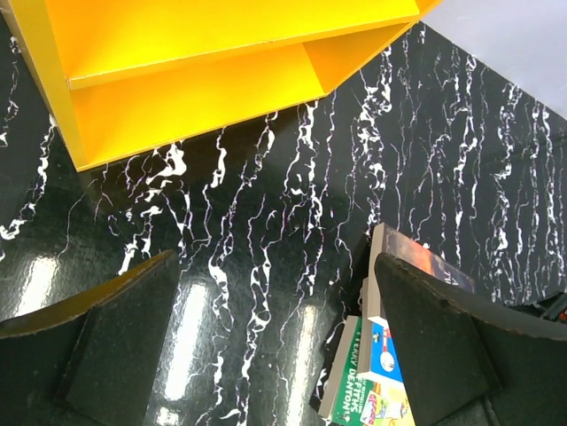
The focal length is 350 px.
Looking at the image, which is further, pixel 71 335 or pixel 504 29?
pixel 504 29

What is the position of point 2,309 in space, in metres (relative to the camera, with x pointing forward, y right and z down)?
(0.315, -0.260, 0.085)

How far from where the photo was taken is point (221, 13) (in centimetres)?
24.4

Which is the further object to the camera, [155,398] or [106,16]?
[155,398]

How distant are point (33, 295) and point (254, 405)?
10.35 inches

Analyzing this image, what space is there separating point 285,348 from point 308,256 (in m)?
0.119

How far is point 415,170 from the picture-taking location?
1.873 feet

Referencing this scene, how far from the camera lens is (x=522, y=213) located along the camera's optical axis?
687 mm

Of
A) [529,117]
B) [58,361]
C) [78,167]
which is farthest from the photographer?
[529,117]

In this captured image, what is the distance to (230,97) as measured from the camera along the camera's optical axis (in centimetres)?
43.0

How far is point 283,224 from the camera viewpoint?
45.2 cm

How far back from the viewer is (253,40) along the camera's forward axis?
0.252 meters

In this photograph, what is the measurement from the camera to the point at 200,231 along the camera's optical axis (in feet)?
1.324

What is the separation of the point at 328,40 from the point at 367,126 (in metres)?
0.145

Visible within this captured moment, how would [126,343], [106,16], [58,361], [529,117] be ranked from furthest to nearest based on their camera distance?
[529,117]
[106,16]
[126,343]
[58,361]

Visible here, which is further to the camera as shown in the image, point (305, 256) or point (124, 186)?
point (305, 256)

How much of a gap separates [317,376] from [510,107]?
0.675 metres

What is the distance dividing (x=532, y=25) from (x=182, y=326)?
741 millimetres

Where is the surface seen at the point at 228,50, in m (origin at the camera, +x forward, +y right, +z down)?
(0.243, -0.040, -0.117)

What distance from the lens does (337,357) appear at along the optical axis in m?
0.453

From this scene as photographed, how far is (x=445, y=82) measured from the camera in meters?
0.637

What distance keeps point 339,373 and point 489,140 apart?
1.754ft

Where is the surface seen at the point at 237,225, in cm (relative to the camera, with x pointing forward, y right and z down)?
(42.4, -5.7, 1.2)
